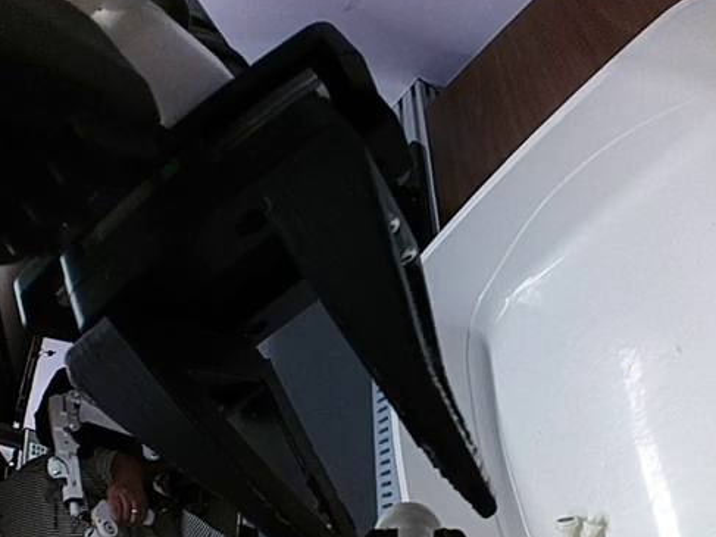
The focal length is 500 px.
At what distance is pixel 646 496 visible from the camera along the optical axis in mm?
229

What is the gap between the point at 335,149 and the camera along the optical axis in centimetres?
8.7

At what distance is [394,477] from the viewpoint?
0.442 metres

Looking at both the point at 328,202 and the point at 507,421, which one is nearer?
the point at 328,202

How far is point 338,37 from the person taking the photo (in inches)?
3.87

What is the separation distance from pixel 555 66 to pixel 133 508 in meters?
1.065

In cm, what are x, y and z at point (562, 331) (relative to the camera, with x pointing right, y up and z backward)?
(14.2, -4.4, -32.6)

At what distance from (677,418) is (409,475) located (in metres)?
0.174

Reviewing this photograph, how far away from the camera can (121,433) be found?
107.3cm

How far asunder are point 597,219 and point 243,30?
494 millimetres

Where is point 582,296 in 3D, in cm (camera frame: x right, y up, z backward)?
(15.4, -1.9, -31.9)

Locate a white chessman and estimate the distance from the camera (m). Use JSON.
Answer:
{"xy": [409, 528], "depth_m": 0.089}

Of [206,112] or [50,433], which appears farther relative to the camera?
[50,433]

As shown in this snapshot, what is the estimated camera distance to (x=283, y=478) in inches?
4.24

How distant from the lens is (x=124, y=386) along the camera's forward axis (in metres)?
0.091

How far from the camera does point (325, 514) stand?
0.105m

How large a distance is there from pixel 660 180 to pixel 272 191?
0.961ft

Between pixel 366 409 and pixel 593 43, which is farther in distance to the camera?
pixel 366 409
